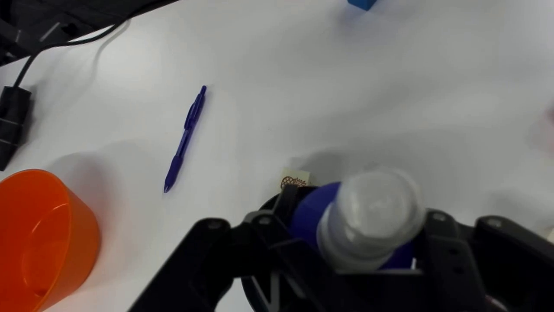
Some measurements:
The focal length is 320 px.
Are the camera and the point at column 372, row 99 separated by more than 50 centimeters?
no
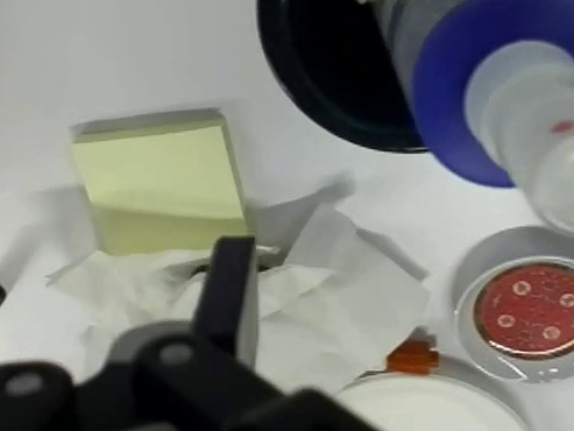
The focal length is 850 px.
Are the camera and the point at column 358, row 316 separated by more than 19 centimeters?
yes
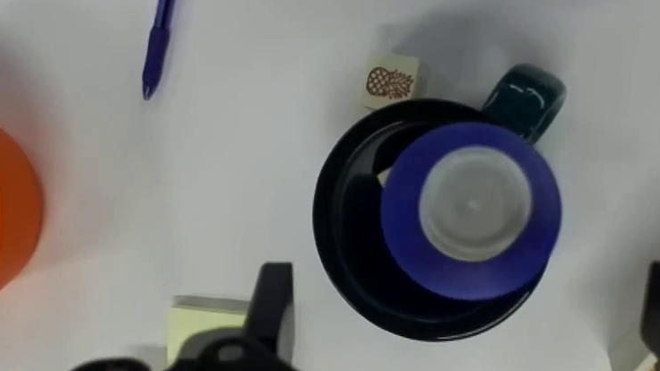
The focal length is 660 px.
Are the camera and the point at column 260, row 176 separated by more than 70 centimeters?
no
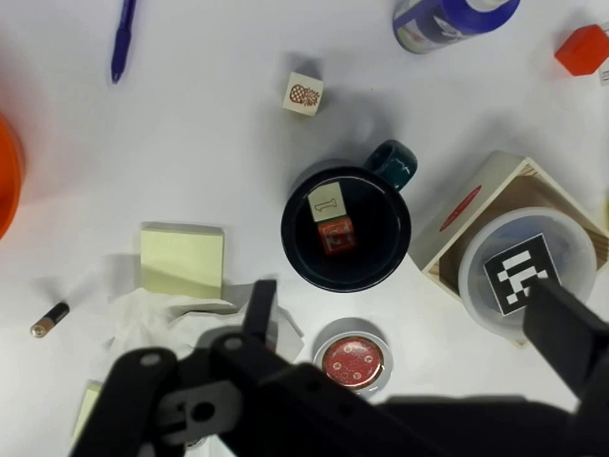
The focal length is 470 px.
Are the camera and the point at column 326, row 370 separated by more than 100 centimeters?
no
